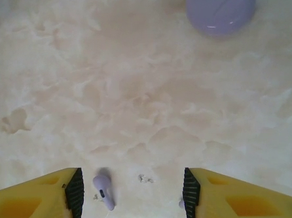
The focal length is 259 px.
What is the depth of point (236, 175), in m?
0.193
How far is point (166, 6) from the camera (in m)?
0.219
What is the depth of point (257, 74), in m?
0.189
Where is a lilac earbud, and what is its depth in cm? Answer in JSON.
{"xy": [104, 188], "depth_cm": 23.1}
